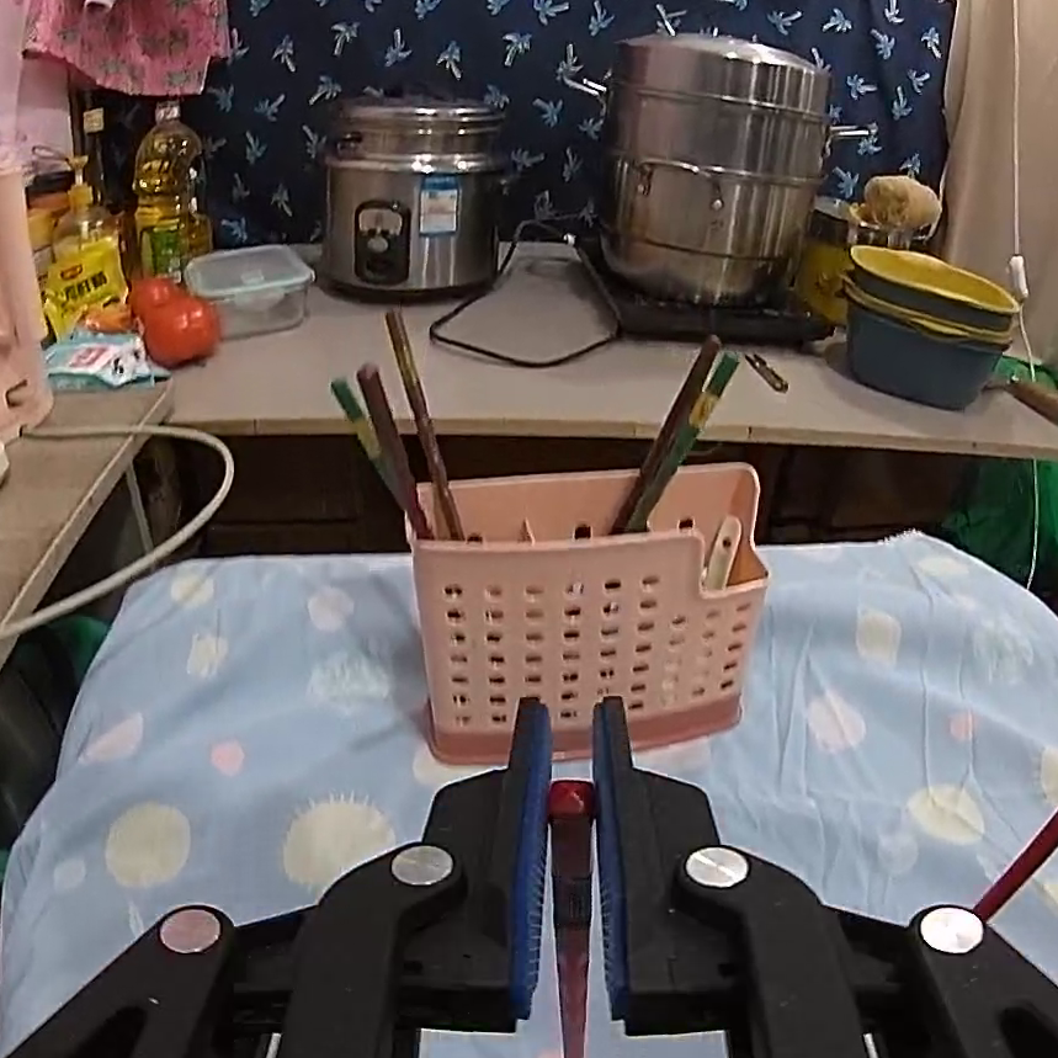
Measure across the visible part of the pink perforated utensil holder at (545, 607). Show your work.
Physical size ≈ 17.9 cm
Edges: (420, 626), (763, 602)
Apparent size = √((763 − 420)² + (626 − 602)²) = 344 px
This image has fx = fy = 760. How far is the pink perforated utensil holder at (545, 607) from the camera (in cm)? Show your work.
Distance from the camera = focal length × physical size ÷ apparent size = 760 × 17.9 ÷ 344 = 39.5 cm
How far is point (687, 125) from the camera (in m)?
0.76
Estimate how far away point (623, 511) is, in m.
0.41
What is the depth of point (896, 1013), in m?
0.06
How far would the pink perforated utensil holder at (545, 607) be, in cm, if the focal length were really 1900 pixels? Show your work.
Distance from the camera = focal length × physical size ÷ apparent size = 1900 × 17.9 ÷ 344 = 98.9 cm
